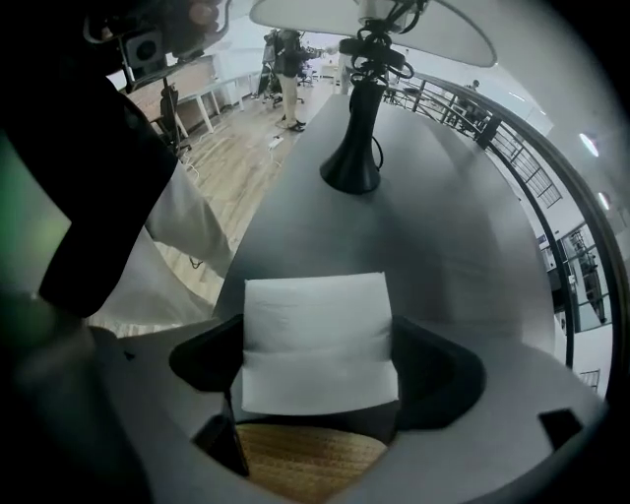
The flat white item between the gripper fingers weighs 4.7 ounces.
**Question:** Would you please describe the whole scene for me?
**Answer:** A wide, round view shows a bright indoor workspace with a wooden floor and a long grey table, on which a black stand with a flared base is placed. A flat white item sits between two black gripper fingers in front, with a woven-looking yellowish-brown surface below it. Someone in light trousers is close by on the left, another person stands further back, and a dark railing runs along the right.

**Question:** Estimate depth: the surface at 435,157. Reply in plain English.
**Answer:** The depth of the surface at 435,157 is 29.3 centimeters.

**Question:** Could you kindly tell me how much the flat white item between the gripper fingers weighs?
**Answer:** 4.7 ounces

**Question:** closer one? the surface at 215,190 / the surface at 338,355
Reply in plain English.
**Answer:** Looking at the surface at 215,190 and the surface at 338,355, the camera sits closer to the surface at 338,355.

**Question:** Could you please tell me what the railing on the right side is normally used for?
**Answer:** It is normally used to keep people from falling over an edge.

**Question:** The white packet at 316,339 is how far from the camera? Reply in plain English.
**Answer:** From the lens, the white packet at 316,339 is about 8.3 centimeters away.

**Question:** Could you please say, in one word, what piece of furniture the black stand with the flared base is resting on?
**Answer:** Table

